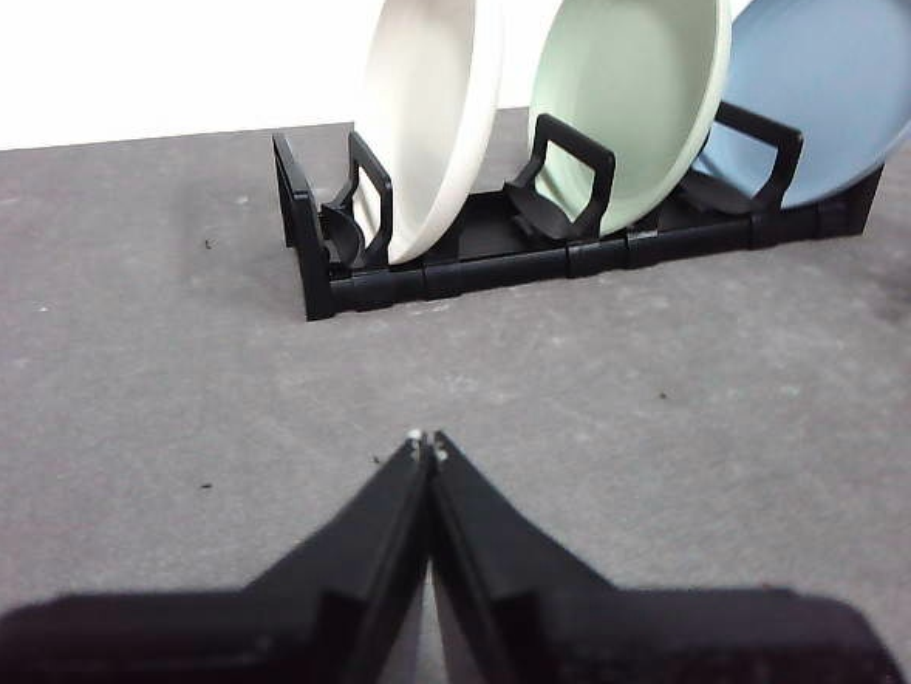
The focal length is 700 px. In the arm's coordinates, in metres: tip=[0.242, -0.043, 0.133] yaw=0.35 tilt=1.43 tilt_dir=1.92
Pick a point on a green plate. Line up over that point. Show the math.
Green plate: pixel (630, 84)
Where the gripper would land: below the picture
Gap right in the picture ≈ 0.137 m
Gap up in the picture ≈ 0.408 m
Picture right, in the arm's axes = (cos(yaw), sin(yaw)) = (cos(0.35), sin(0.35)) = (0.939, 0.343)
Picture up, in the arm's axes = (-sin(yaw), cos(yaw)) = (-0.343, 0.939)
Move = gap right · picture right + gap up · picture up = 0.137 · (0.939, 0.343) + 0.408 · (-0.343, 0.939) = (-0.011, 0.430) m
New position = tip + move = (0.242, -0.043) + (-0.011, 0.430) = (0.231, 0.387) m
Distance to move = √((-0.011)² + 0.430²) = 0.430 m
Lined up before the move (within 0.02 m)? 0.430 ≥ 0.02, so no
